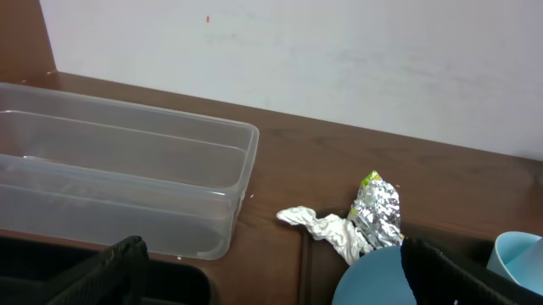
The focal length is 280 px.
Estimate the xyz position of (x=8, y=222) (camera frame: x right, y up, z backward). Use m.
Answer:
(-0.246, -0.064, -0.253)

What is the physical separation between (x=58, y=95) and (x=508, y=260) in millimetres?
533

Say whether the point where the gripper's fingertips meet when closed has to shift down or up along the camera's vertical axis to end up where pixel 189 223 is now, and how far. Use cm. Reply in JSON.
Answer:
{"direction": "down", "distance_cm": 3.0}

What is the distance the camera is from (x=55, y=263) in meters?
0.236

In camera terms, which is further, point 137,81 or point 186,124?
point 137,81

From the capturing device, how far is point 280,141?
20.07 inches

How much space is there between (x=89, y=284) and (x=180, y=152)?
0.289 metres

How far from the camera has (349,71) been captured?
0.565m

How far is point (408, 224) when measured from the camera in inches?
14.42

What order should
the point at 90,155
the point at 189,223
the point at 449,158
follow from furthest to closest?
the point at 449,158 → the point at 90,155 → the point at 189,223

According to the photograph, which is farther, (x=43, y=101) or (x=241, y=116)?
(x=241, y=116)

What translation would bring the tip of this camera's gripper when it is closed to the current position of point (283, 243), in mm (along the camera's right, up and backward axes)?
(13, -68, -214)

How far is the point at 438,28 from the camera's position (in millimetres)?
511

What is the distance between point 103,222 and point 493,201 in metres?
0.554

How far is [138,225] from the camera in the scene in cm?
25.0

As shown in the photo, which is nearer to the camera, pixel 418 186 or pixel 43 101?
pixel 43 101

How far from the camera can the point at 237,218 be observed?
1.088ft

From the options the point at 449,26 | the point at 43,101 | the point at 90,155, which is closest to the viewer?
the point at 43,101

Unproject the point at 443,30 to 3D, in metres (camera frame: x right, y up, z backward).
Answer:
(0.319, 0.230, -0.512)

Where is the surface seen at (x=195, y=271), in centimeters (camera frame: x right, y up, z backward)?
(-7.2, -11.0, -25.6)

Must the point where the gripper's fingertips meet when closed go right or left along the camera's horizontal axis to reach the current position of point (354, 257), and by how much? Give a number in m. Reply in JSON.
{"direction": "right", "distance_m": 0.085}

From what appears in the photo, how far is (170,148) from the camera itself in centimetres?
34.6

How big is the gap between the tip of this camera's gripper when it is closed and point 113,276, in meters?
0.048

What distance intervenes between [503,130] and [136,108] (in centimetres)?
71.3

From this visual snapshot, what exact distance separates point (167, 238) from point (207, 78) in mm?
428

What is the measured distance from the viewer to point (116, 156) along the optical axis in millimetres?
356

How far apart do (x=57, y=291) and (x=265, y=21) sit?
21.97 inches
